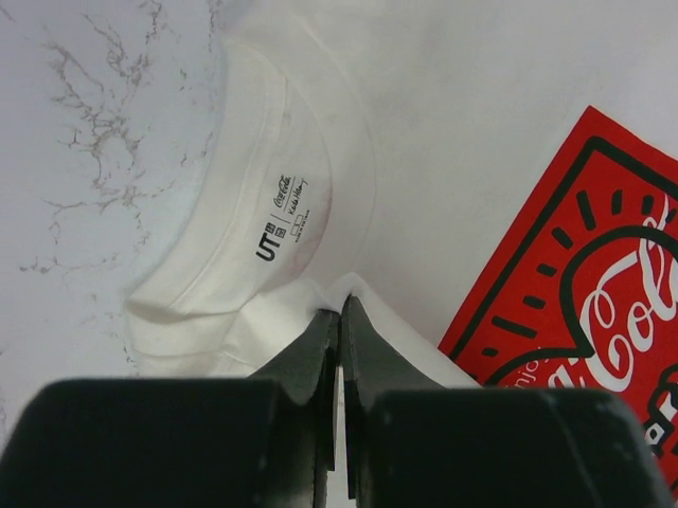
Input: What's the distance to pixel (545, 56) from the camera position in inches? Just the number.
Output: 8.1
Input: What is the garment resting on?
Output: A white surface with grey veining
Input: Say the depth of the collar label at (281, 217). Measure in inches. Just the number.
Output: 8.7
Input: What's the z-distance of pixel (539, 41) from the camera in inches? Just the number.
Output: 8.0
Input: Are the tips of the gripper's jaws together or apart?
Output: The tips of the gripper's jaws are together.
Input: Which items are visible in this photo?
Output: A printed T-shirt, a marble-patterned surface and the dark jaws of a gripper are visible.
